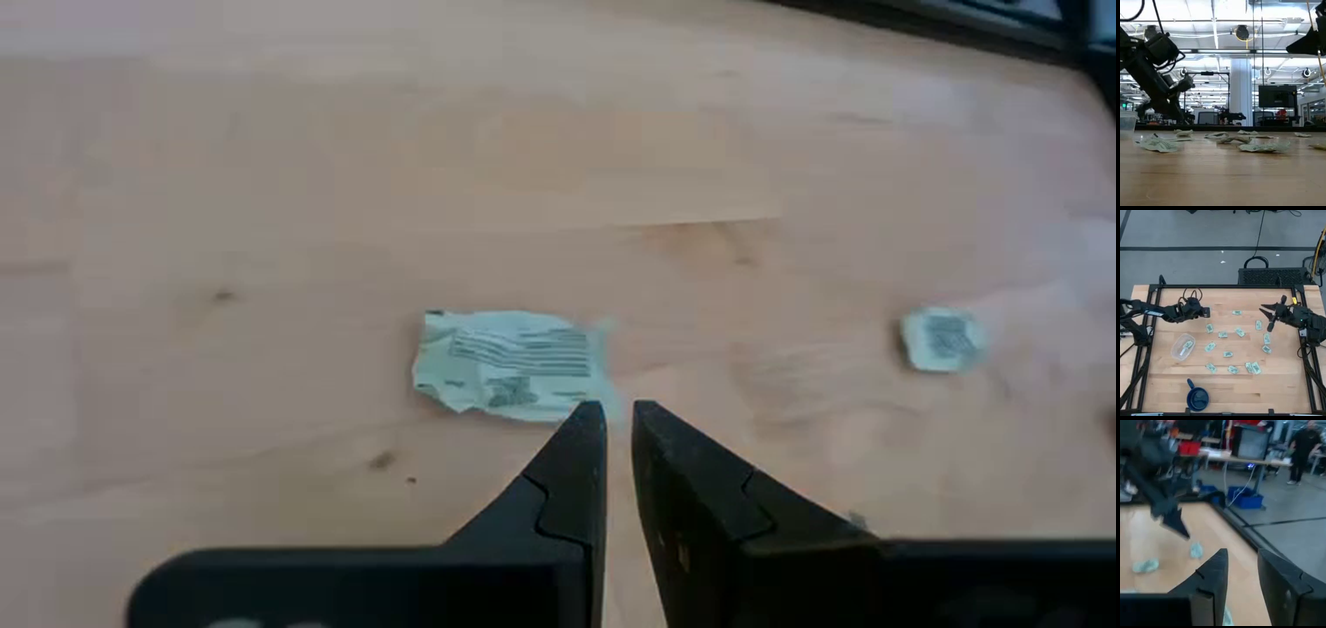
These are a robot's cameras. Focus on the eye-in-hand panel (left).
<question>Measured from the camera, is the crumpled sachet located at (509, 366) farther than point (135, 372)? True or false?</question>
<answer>true</answer>
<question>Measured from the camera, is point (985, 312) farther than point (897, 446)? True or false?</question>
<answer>true</answer>
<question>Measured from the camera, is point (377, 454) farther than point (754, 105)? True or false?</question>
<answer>false</answer>
